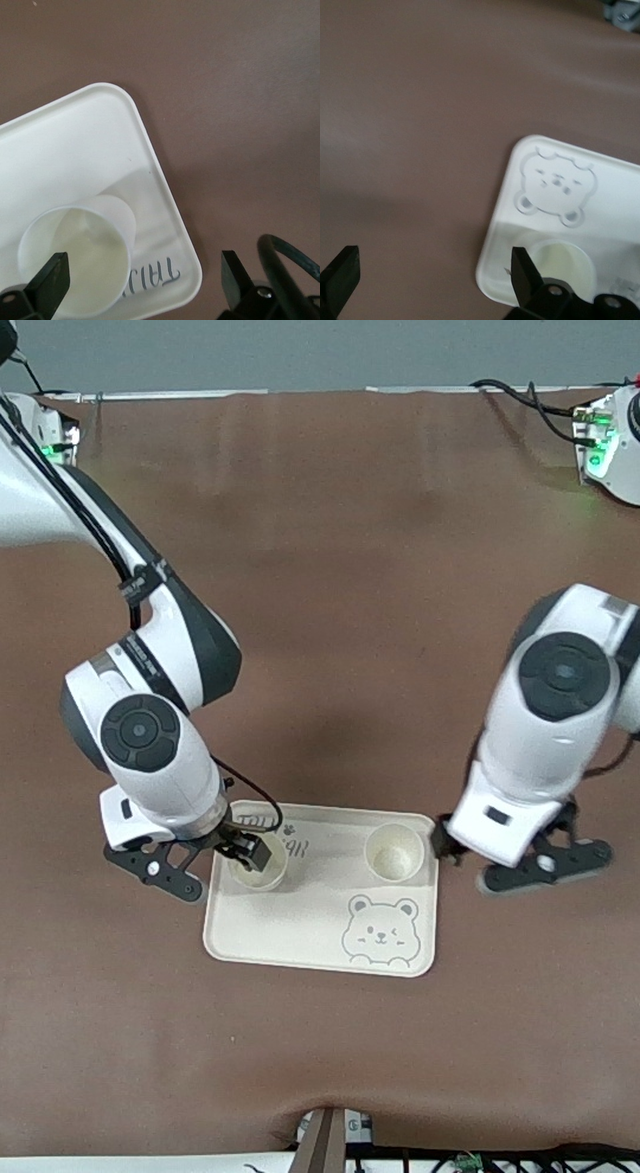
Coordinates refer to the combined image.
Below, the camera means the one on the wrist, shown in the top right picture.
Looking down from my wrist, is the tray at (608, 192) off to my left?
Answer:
No.
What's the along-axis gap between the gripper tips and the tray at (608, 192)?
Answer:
17.9 cm.
